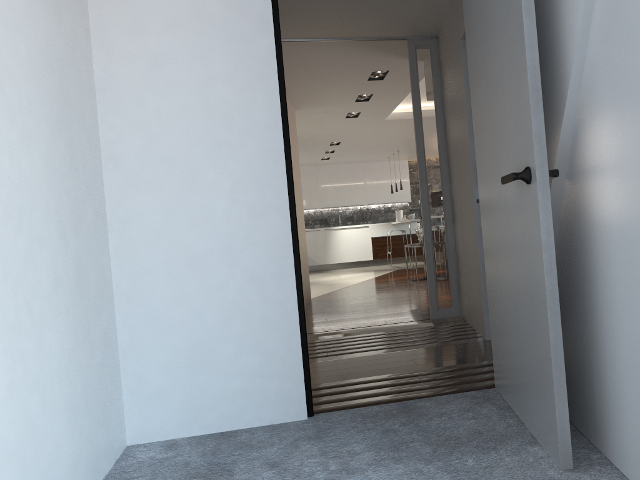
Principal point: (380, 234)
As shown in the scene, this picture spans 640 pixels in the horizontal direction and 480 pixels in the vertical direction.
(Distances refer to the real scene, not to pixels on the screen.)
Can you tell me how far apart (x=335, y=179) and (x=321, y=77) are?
24.2ft

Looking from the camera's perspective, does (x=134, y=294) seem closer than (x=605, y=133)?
No

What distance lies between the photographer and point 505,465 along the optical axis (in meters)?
1.85

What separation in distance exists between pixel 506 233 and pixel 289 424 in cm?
126

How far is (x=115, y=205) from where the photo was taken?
2338mm

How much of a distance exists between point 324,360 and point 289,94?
3815mm

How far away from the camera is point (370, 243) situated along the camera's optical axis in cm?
1299

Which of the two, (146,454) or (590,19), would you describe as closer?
(590,19)

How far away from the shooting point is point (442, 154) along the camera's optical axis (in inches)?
193

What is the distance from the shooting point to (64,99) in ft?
6.39

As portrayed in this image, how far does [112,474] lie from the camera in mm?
2046

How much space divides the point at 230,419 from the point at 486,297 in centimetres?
202

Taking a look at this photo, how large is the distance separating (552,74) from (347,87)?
4666 millimetres

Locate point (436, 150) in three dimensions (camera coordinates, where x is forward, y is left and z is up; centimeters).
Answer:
(491, -50, 75)

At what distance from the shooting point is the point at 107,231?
2.32 m

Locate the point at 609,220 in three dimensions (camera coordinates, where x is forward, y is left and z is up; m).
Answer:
(1.66, -0.69, 0.04)

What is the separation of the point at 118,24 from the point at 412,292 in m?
5.17

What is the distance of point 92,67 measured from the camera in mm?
2318

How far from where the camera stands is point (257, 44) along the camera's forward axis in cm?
246

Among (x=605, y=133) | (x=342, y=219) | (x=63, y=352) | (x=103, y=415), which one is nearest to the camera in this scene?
(x=605, y=133)

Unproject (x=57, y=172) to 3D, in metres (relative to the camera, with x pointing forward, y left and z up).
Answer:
(1.83, 1.07, 0.21)

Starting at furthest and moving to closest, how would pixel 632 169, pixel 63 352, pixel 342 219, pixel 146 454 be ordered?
pixel 342 219, pixel 146 454, pixel 63 352, pixel 632 169

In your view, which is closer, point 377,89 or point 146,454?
point 146,454
